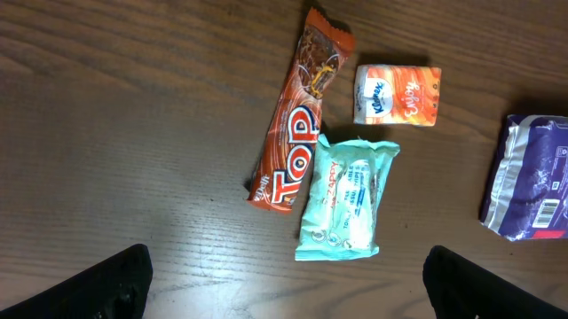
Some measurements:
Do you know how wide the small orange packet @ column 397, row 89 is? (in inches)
1.9 inches, roughly.
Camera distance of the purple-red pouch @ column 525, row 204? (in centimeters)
29.1 centimeters or so.
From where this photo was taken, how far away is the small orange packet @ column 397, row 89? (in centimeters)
About 24.6 centimeters.
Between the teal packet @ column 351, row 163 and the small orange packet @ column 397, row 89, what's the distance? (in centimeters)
Approximately 7.4 centimeters.
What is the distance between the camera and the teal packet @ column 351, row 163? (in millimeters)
255 millimeters.
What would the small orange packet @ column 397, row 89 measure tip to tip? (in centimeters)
My estimate is 7.5 centimeters.
